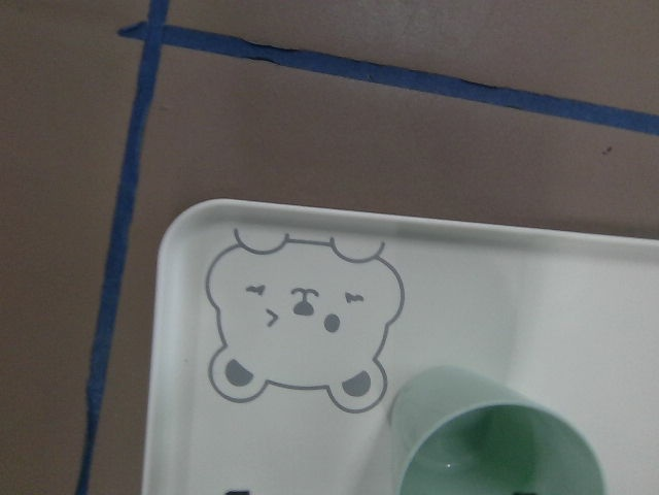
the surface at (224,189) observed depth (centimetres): 24.8
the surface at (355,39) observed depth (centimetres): 24.6
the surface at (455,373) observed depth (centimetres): 24.9
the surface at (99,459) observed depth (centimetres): 25.3
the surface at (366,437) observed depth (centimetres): 25.0
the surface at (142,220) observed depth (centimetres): 24.9
